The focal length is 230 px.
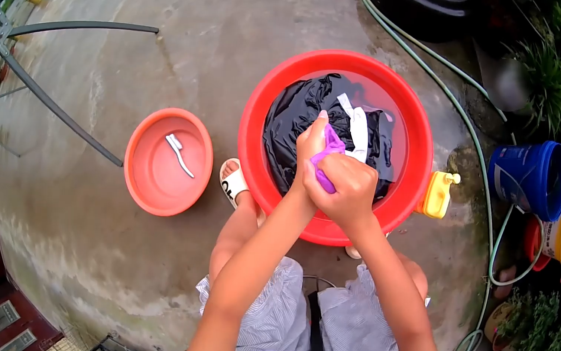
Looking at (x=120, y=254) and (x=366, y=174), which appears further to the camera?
(x=120, y=254)

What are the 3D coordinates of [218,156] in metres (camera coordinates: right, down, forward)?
(-0.237, -0.076, 0.858)

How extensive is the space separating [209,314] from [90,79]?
4.853ft

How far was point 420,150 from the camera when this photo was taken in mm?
632

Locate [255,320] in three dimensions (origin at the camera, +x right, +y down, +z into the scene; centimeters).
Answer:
(-4.3, 25.0, 33.9)

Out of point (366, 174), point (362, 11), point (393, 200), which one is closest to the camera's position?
point (366, 174)

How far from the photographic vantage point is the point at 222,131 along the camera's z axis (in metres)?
0.859

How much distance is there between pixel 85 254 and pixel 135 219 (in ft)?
1.766

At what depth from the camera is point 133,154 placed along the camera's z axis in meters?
0.743

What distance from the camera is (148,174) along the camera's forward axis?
777 millimetres

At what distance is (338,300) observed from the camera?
0.422m

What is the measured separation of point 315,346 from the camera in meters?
0.441

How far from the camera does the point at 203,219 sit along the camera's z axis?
2.732ft

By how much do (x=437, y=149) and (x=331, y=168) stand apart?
0.794m

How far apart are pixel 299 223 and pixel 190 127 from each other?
68.6 centimetres

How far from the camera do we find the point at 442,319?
0.733 m

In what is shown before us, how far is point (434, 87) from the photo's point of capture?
2.471 feet

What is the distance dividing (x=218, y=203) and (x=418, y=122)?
29.53 inches

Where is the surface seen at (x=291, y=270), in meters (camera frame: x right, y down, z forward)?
(0.025, 0.216, 0.491)

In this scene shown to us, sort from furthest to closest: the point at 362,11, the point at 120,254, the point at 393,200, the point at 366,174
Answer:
1. the point at 120,254
2. the point at 362,11
3. the point at 393,200
4. the point at 366,174

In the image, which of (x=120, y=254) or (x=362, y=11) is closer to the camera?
(x=362, y=11)

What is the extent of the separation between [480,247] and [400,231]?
0.501 metres
